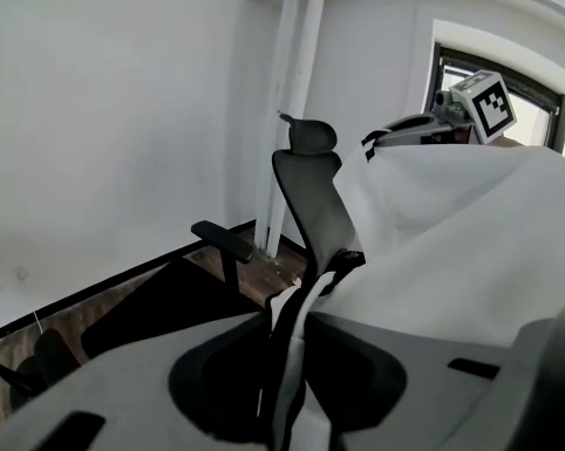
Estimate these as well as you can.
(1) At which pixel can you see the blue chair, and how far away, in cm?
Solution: I don't see the blue chair anywhere in the frame.
